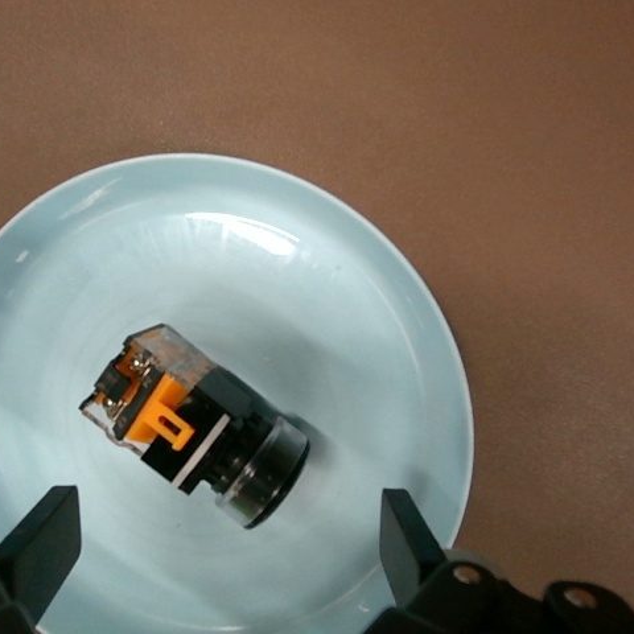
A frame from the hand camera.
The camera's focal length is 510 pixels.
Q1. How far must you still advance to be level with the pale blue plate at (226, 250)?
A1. 20 millimeters

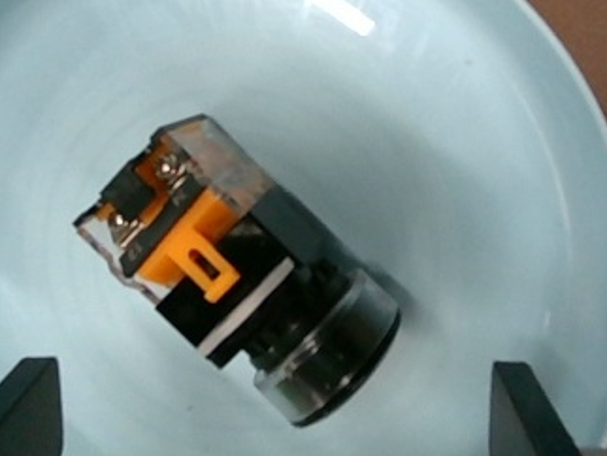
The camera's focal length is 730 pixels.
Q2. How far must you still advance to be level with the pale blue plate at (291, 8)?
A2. 17 millimeters

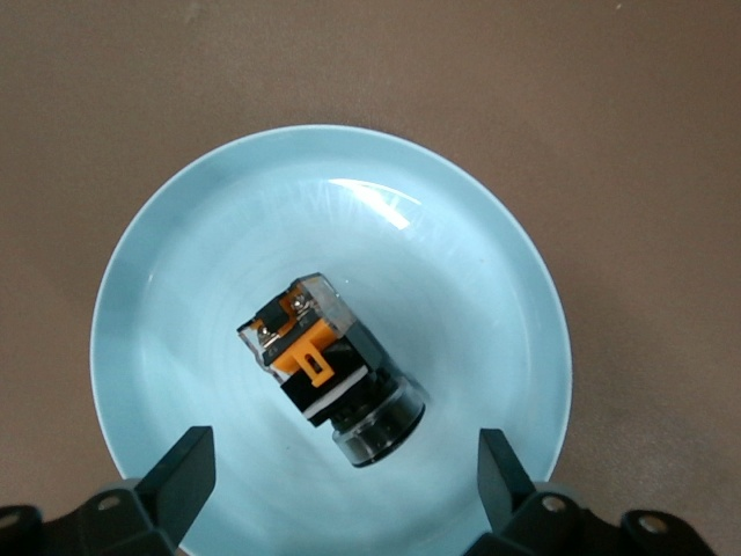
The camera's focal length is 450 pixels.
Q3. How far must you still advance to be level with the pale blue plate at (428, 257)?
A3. 18 millimeters

